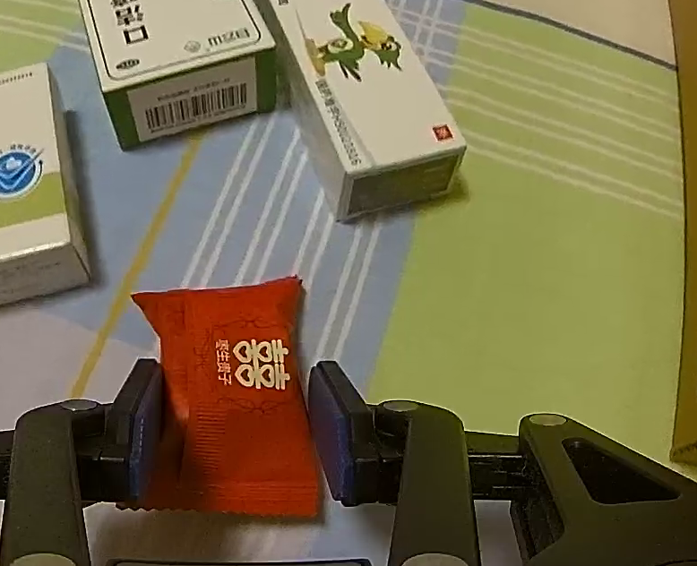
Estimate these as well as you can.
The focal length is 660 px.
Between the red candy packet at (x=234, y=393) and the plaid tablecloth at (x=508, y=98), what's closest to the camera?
The red candy packet.
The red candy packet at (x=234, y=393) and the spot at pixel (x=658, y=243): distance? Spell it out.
Sixteen centimetres.
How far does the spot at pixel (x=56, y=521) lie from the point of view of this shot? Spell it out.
Six centimetres.
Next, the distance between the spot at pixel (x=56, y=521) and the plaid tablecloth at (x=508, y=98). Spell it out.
Twenty-one centimetres.
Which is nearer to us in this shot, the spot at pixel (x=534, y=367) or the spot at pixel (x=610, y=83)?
The spot at pixel (x=534, y=367).
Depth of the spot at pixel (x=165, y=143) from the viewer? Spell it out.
Twenty-one centimetres.
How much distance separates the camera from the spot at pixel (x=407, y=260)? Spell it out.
Twenty centimetres.
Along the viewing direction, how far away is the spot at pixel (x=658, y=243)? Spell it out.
Twenty-two centimetres.
